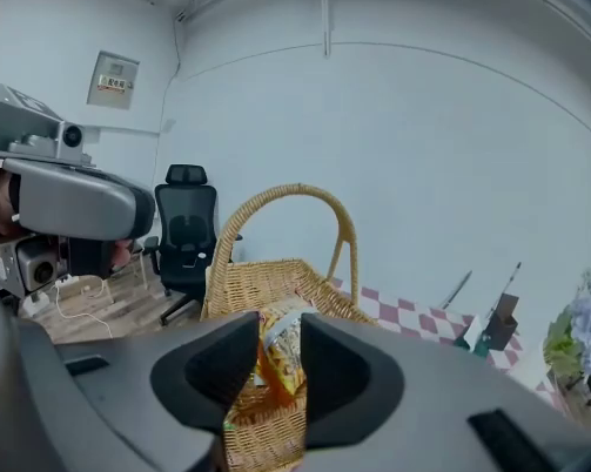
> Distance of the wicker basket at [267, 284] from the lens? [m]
roughly 0.251 m
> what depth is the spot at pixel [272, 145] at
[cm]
roughly 113.7 cm
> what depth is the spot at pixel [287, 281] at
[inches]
roughly 10.5 in
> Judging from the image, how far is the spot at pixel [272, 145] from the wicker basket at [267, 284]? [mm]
roughly 1143 mm
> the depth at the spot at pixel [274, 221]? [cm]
roughly 129.2 cm
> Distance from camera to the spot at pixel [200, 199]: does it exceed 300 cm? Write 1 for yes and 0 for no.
0
